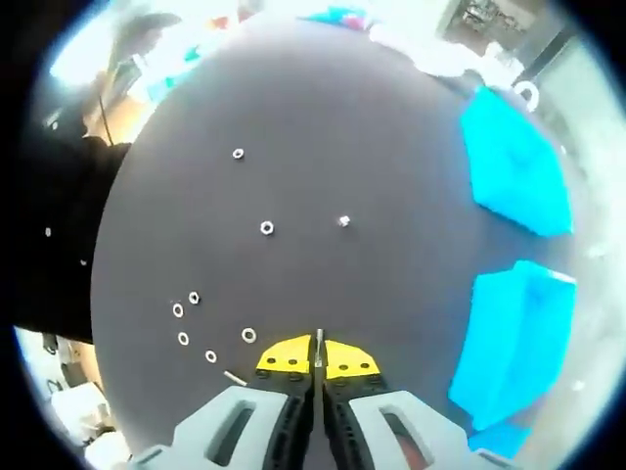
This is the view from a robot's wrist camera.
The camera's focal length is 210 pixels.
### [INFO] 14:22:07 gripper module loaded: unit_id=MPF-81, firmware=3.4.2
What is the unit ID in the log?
The unit ID is MPF-81.

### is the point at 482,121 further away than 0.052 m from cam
Yes

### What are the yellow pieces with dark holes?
Gripper fingertips

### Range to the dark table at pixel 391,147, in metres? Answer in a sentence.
The z-distance from the camera to the dark table at pixel 391,147 is 0.149 m.

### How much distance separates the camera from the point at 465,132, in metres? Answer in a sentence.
The camera sees the point at 465,132 at a depth of 0.157 m.

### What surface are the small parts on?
They are on a dark grey tabletop.

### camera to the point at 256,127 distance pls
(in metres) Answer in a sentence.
The estimated depth of the point at 256,127 from the camera is 0.144 m.

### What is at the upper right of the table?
A bright blue bin

